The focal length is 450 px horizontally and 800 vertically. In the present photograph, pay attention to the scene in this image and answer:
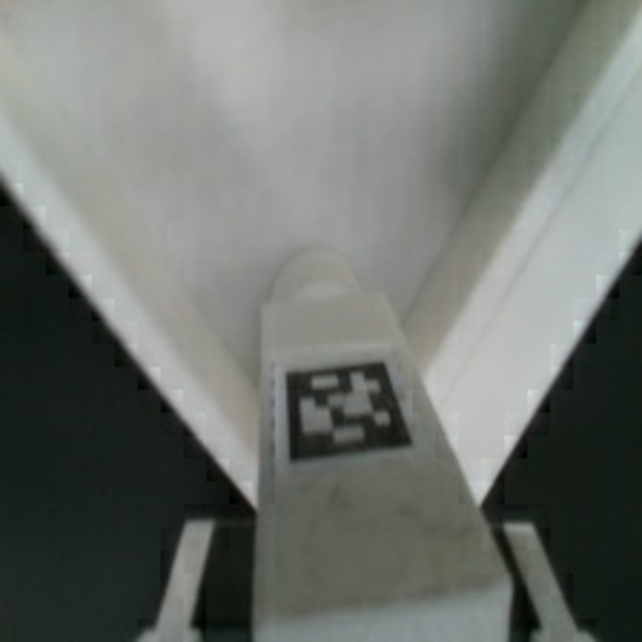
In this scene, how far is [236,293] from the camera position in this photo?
0.453ft

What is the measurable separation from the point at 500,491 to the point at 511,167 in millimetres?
67

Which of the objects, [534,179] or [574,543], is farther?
[574,543]

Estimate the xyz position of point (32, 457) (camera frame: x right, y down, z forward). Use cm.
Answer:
(-9.1, 2.5, 14.1)

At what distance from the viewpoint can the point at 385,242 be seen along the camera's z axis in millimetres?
140

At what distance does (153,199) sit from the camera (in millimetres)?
131

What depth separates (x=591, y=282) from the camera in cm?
11.7

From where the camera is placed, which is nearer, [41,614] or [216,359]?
[216,359]

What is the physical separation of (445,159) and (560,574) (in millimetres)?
100

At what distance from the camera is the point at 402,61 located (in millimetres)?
131

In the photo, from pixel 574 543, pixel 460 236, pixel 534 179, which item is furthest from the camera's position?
pixel 574 543

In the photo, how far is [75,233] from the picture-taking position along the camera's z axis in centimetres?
10.5

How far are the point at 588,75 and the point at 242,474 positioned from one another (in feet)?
0.348

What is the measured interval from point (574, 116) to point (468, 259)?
32 mm

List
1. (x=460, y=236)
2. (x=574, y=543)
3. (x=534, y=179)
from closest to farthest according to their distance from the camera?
(x=534, y=179), (x=460, y=236), (x=574, y=543)

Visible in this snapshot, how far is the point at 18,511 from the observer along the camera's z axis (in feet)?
0.472

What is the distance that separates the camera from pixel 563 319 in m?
0.118

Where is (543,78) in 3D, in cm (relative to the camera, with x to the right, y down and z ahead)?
(6.5, -4.0, 13.5)

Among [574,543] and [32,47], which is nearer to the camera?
[32,47]

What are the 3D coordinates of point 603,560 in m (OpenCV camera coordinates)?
(0.103, 0.051, 0.169)

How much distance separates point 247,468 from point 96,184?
0.058m

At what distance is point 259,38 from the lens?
0.414 feet
